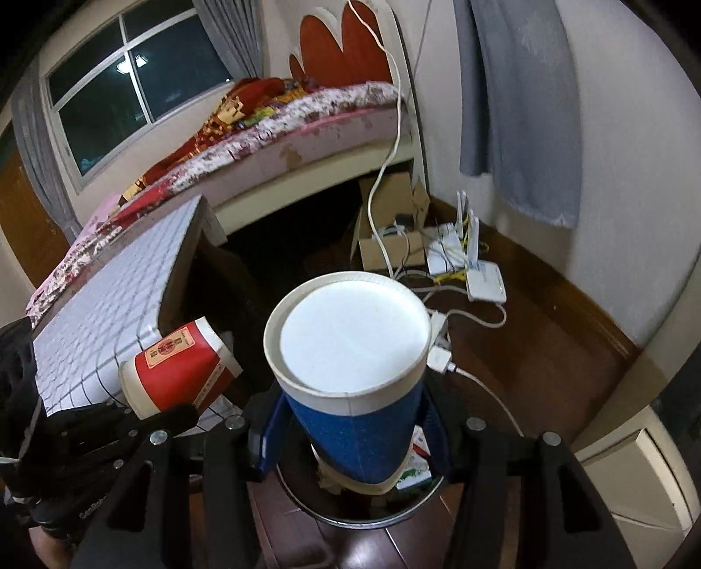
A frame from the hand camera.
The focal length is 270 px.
Find out if pixel (288, 148) is farther than 100cm from the camera
Answer yes or no. Answer: No.
Is pixel (273, 143) nearer to the camera than the blue paper cup, or the other way round? Answer: The blue paper cup.
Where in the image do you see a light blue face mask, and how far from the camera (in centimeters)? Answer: No light blue face mask in this image.
What is the direct line distance between pixel (525, 201) and pixel (257, 298)? (in centimeters) Answer: 74.4cm.
Point to a bed, then give the depth in centimeters. Answer: (272, 131), 63.9cm
Is the red cup more distant from the camera than 9.8cm? Answer yes or no. Answer: Yes.
